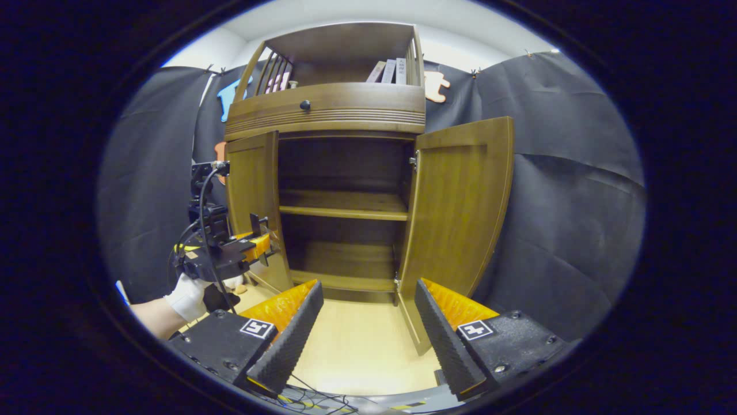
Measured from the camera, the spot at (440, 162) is 292 mm away.
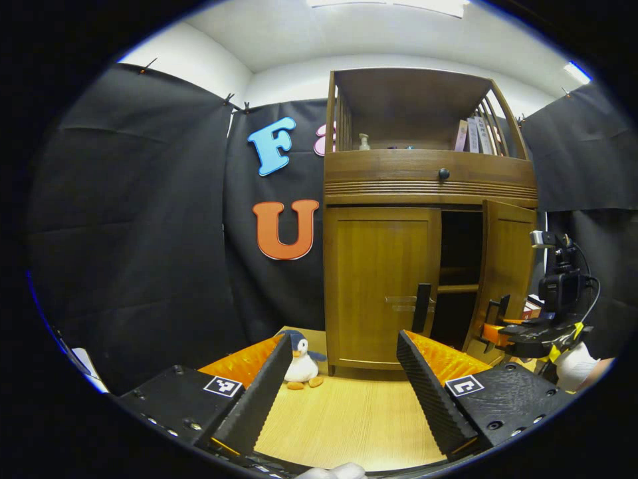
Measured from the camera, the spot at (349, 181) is 477 mm away.
